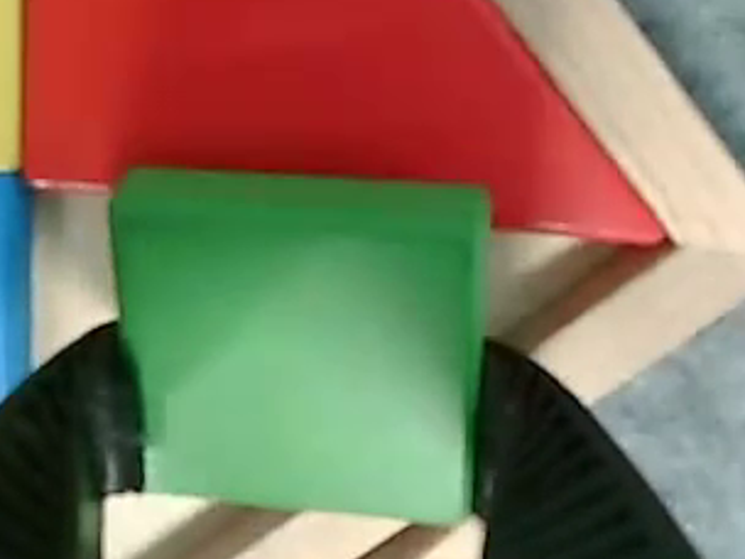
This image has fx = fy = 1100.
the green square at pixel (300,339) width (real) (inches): 1.4
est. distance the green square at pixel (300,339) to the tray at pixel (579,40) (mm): 41
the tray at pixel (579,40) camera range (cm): 11.2
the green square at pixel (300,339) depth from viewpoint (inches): 4.2
